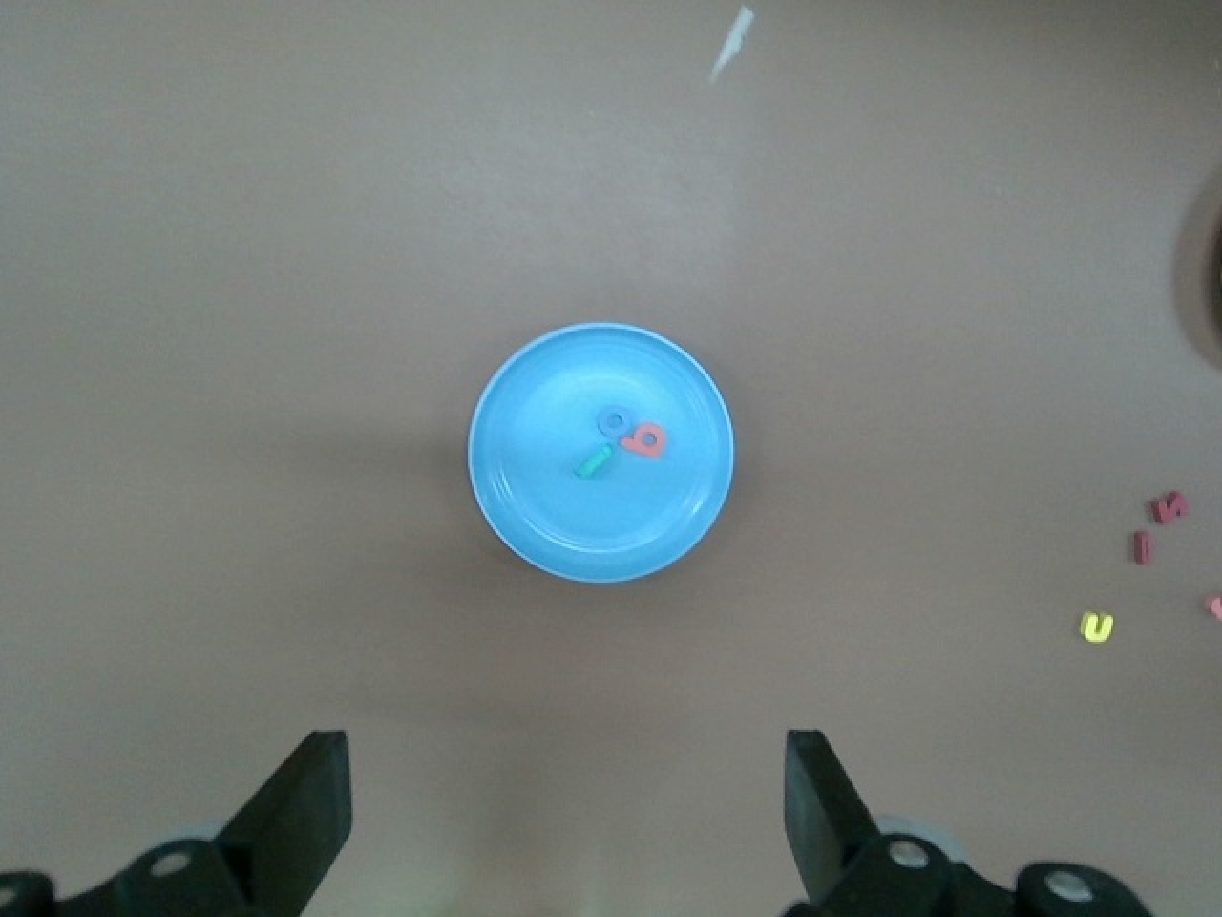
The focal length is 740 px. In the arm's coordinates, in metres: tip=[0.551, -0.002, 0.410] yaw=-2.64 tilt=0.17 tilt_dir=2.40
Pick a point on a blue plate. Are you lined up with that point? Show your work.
Blue plate: pixel (600, 447)
Where the gripper would land: (572, 416)
Gap right in the picture ≈ 0.021 m
Gap up in the picture ≈ -0.025 m
Picture right, in the arm's axes = (cos(yaw), sin(yaw)) = (cos(-2.64), sin(-2.64)) = (-0.877, -0.481)
Picture up, in the arm's axes = (-sin(yaw), cos(yaw)) = (0.481, -0.877)
Move = gap right × picture right + gap up × picture up = 0.021 × (-0.877, -0.481) + (-0.025) × (0.481, -0.877) = (-0.030, 0.012) m
Goal = tip + move = (0.551, -0.002) + (-0.030, 0.012) = (0.521, 0.010) m
Length of the move = √((-0.030)² + 0.012²) = 0.032 m
Lined up (within 0.02 m)? 0.032 ≥ 0.02, so no
